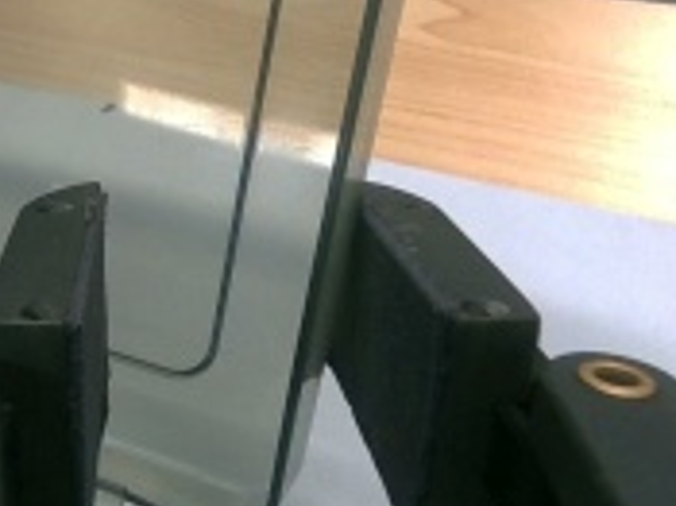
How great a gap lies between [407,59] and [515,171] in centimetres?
4.9

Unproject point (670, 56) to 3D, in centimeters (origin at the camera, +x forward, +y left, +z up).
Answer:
(24.0, -8.3, 5.1)

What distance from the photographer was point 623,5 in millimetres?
254

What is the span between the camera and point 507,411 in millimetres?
82

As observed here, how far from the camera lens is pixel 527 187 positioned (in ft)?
0.691

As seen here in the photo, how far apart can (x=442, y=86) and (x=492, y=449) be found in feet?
0.534

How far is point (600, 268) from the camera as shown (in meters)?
0.167

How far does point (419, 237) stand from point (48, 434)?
45mm

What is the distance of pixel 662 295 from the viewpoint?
164 millimetres

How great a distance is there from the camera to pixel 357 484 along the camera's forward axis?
139mm

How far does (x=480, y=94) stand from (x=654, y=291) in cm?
8.5

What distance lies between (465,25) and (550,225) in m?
0.096

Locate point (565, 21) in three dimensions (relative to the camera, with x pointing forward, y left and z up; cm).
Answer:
(25.0, -6.0, 6.4)

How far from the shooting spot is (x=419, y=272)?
0.087 m

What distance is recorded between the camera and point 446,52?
0.242 m

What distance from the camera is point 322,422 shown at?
14.6 centimetres

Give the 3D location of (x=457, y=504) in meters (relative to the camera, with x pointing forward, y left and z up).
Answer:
(0.085, -0.011, -0.024)

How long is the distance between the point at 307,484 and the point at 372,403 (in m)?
0.048

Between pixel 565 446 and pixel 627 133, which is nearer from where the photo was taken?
pixel 565 446
